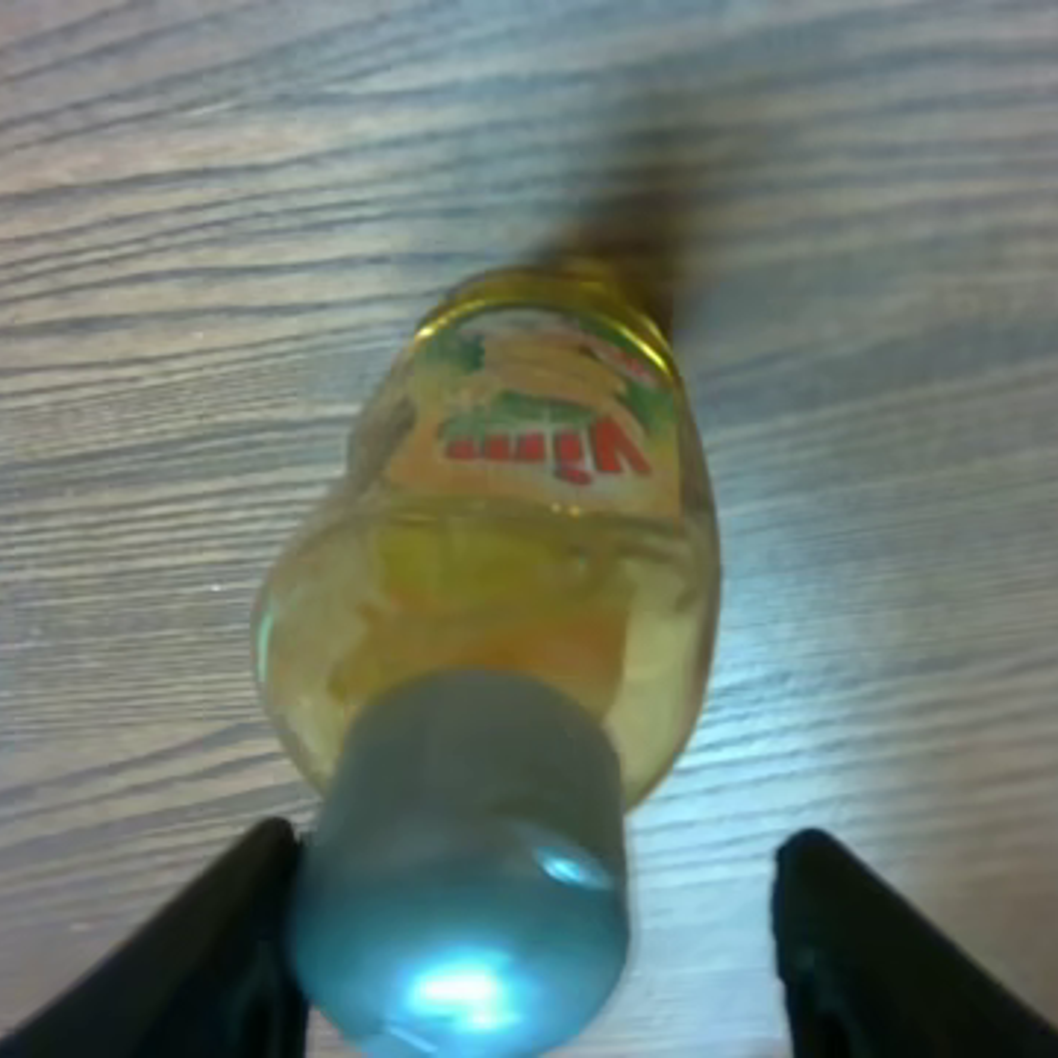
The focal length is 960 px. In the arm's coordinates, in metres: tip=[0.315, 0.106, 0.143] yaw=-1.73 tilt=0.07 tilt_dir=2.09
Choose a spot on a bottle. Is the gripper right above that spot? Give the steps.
Bottle: at (498, 574)
Spot straight below the gripper: (568, 874)
Gap right in the picture ≈ -0.010 m
Gap up in the picture ≈ 0.022 m
Picture right, in the arm's axes = (cos(yaw), sin(yaw)) = (cos(-1.73), sin(-1.73)) = (-0.159, -0.987)
Picture up, in the arm's axes = (-sin(yaw), cos(yaw)) = (0.987, -0.159)
Move = gap right * picture right + gap up * picture up = -0.010 * (-0.159, -0.987) + 0.022 * (0.987, -0.159) = (0.023, 0.006) m
Goal = tip + move = (0.315, 0.106) + (0.023, 0.006) = (0.338, 0.112) m
Distance to move = sqrt(0.023^2 + 0.006^2) = 0.024 m
Lined up (within 0.02 m)? 0.024 >= 0.02, so no
